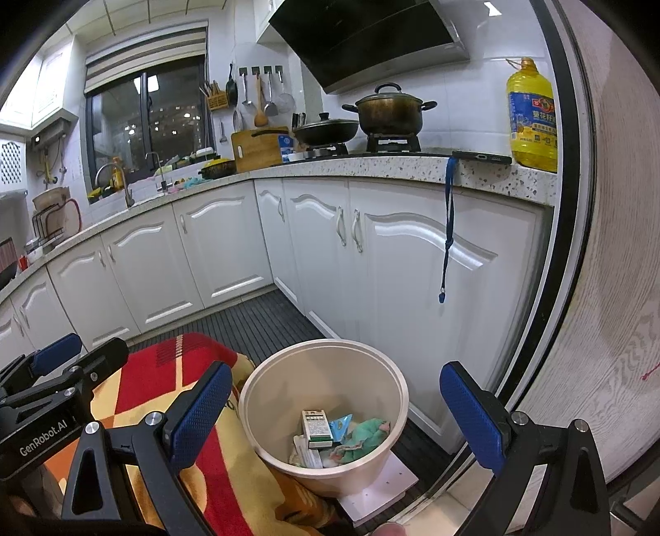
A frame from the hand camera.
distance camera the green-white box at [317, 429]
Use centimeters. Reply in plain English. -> Seen from the camera, the green-white box at [317, 429] lies at a depth of 46.7 cm.
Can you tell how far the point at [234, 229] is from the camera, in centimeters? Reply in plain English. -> The distance from the camera to the point at [234, 229] is 131.9 cm.
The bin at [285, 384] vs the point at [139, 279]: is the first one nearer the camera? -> Yes.
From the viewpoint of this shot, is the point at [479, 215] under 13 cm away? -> No.
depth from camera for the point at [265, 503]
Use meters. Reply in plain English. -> Seen from the camera, the point at [265, 503] lies at a depth of 0.183 m.
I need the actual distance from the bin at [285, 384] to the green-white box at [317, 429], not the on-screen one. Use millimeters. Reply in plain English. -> The vector from the bin at [285, 384] to the green-white box at [317, 429] has a length of 117 mm.
